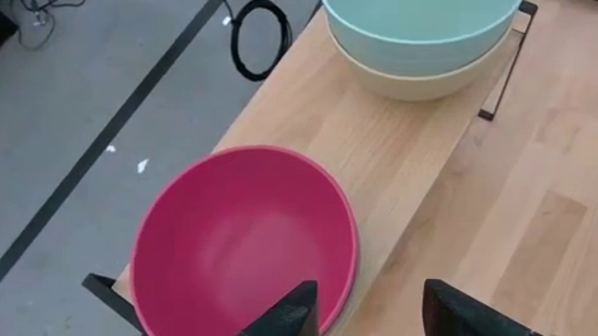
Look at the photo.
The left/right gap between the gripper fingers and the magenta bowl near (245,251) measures 8.2 centimetres to the left.
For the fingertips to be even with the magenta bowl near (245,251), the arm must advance 18.5 centimetres.
